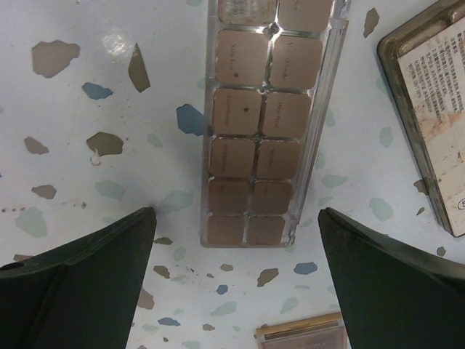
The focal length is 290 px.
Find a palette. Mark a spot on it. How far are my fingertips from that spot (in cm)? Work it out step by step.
Where the fingertips would meet: at (235, 213), depth ≈ 14.9 cm
Palette: at (273, 54), depth ≈ 10.8 cm
Forward = object depth − fingertip depth = 10.8 − 14.9 = -4.1 cm
Right of the fingertips ≈ 1.5 cm
Down from the fingertips ≈ -6.5 cm
Total distance = √(forward² + right² + down²) = √((-4.1)² + 1.5² + (-6.5)²) = 7.8 cm
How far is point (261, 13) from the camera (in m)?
0.101
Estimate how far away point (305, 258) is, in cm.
18.3
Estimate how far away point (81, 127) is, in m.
0.126
